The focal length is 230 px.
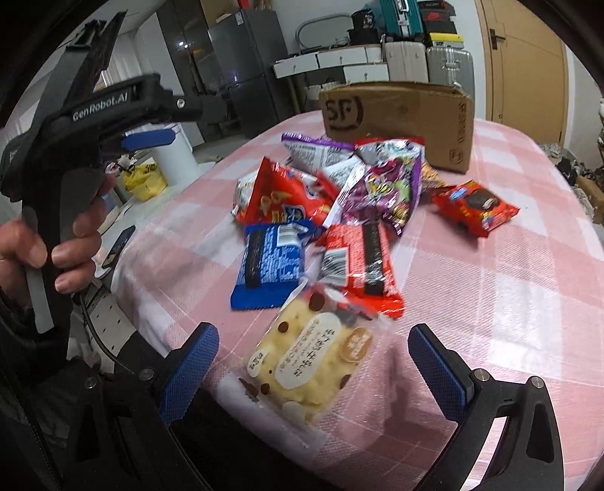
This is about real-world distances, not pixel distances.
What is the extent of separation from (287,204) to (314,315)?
111mm

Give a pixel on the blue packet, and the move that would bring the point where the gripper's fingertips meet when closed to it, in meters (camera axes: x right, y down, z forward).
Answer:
(270, 261), offset (-0.035, -0.036, 0.056)

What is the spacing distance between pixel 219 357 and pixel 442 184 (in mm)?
270

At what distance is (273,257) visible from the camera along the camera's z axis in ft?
0.613

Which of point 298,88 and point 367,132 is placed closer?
point 367,132

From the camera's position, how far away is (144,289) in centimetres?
23.9

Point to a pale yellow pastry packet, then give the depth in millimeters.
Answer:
(313, 359), 121 millimeters

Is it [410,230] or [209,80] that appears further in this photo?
[209,80]

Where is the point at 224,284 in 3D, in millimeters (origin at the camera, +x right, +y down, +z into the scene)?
(-87, 23, 217)

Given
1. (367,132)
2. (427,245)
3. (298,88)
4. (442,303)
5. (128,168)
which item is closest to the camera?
(442,303)

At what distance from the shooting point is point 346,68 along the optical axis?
151.1cm

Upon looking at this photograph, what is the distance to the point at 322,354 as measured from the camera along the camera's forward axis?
0.121 m

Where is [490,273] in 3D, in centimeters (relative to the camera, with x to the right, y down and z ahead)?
(15.2, 1.1, 15.6)

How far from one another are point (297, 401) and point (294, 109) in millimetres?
2760

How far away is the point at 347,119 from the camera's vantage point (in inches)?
11.16

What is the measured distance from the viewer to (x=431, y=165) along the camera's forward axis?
0.278 metres

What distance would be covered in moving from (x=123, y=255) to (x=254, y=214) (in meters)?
0.305

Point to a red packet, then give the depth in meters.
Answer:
(362, 257), 0.162 meters

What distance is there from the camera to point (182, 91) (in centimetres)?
233.1

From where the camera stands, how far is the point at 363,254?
16.4cm
